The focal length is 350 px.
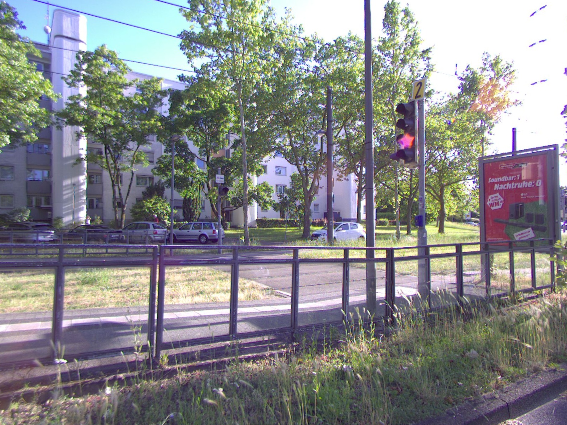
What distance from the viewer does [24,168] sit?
34.6 meters

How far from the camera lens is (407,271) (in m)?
9.40

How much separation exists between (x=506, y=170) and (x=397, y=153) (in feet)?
8.98

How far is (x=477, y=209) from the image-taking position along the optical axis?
7961 millimetres

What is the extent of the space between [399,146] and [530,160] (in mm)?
2649

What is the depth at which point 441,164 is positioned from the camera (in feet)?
142

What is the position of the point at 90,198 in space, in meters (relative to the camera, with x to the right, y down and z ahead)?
(-24.07, -1.67, 42.23)

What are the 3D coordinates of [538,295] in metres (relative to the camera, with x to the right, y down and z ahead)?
(4.25, 1.34, 6.07)

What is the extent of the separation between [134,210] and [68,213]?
6.37 metres

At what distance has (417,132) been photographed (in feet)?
21.6

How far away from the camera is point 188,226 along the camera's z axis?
77.0 ft

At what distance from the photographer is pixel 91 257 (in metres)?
11.0

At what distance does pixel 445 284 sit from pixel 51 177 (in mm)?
37123

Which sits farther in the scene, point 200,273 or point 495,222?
point 200,273

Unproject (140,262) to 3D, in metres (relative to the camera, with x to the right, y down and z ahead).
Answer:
(-4.51, 1.51, 10.78)

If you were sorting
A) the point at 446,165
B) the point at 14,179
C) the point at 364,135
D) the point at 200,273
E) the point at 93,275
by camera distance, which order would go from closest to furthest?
the point at 364,135
the point at 93,275
the point at 200,273
the point at 14,179
the point at 446,165

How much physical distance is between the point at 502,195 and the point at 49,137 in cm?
4158

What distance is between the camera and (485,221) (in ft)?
25.7

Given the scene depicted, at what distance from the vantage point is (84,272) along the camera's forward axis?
8724mm

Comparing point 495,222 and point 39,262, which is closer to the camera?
point 495,222

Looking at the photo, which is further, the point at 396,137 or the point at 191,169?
the point at 191,169

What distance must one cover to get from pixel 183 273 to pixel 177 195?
3815cm

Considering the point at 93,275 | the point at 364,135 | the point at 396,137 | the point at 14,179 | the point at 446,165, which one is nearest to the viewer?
the point at 364,135
